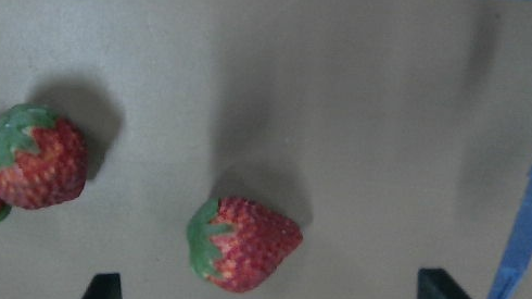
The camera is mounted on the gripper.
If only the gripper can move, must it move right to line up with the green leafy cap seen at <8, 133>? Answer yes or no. No.
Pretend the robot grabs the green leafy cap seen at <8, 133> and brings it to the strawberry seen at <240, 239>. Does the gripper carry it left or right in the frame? Right.
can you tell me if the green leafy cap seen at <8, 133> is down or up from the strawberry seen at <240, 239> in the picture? Up.
